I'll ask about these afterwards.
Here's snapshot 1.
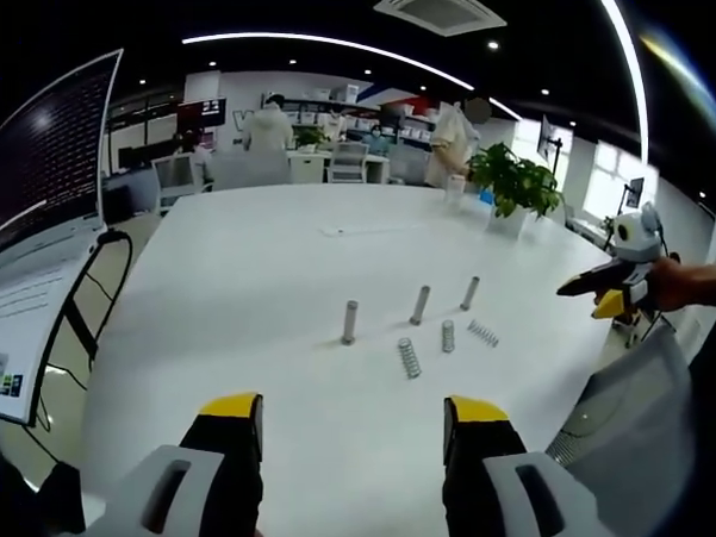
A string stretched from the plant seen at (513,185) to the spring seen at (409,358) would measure 76.3 cm.
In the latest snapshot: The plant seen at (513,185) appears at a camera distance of 72.5 cm.
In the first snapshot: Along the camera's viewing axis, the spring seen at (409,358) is 28.6 cm out.
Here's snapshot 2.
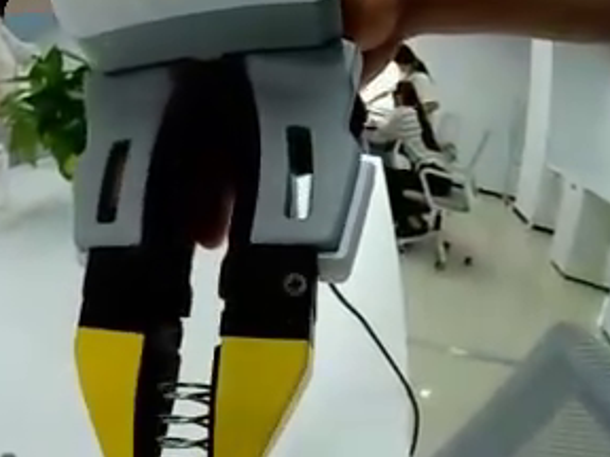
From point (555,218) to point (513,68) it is 193.5 cm.
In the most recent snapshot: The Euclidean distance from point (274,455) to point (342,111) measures 27.6 cm.
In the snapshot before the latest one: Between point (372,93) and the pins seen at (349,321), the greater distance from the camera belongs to point (372,93).
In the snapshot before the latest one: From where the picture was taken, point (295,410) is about 21.0 cm away.
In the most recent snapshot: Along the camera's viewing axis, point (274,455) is 30.6 cm out.
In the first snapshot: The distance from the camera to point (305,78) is 431.7 cm.
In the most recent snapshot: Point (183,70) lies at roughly 12.6 cm from the camera.
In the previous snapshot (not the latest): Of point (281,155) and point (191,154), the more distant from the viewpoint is point (191,154).
